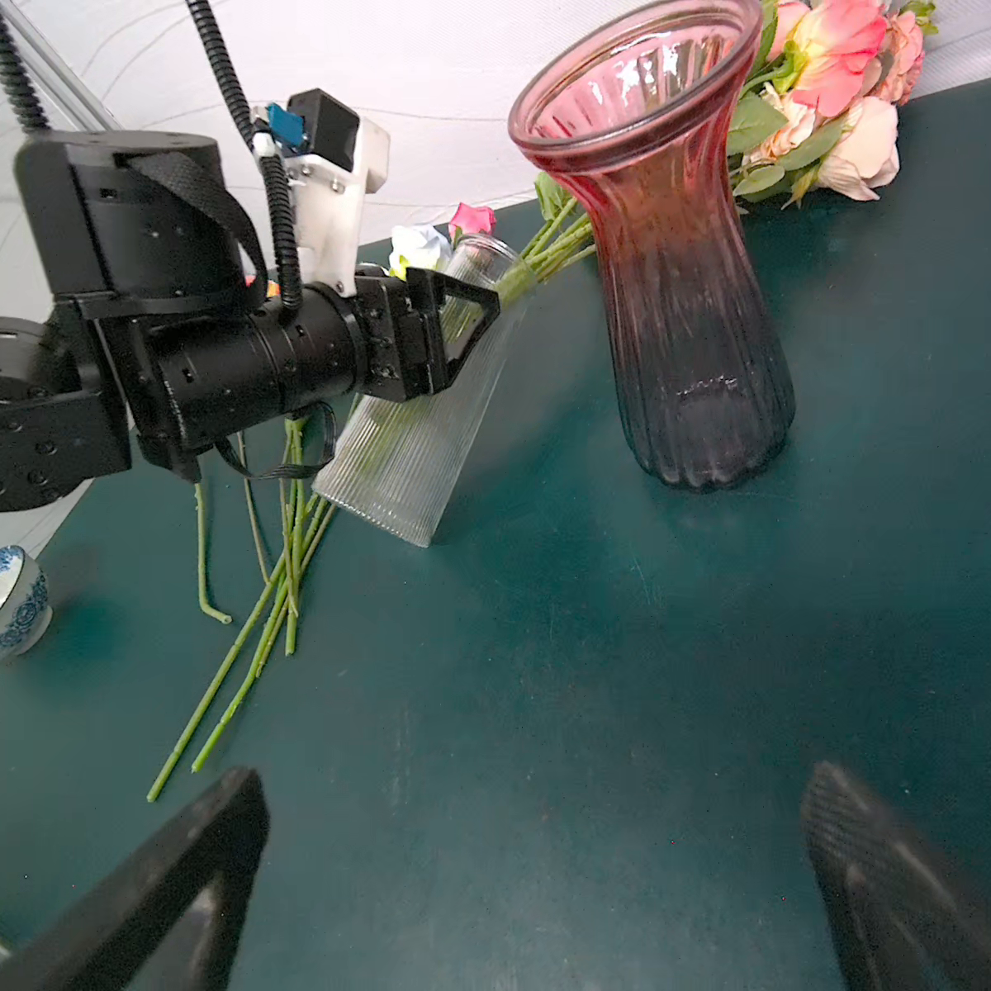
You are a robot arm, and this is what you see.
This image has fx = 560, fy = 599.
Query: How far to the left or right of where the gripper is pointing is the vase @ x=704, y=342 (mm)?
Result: 87 mm to the right
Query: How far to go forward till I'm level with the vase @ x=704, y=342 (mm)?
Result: Around 215 mm
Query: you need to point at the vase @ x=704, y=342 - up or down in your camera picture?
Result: Up
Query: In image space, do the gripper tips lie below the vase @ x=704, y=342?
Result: Yes
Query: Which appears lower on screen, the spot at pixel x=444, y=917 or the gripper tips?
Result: The spot at pixel x=444, y=917
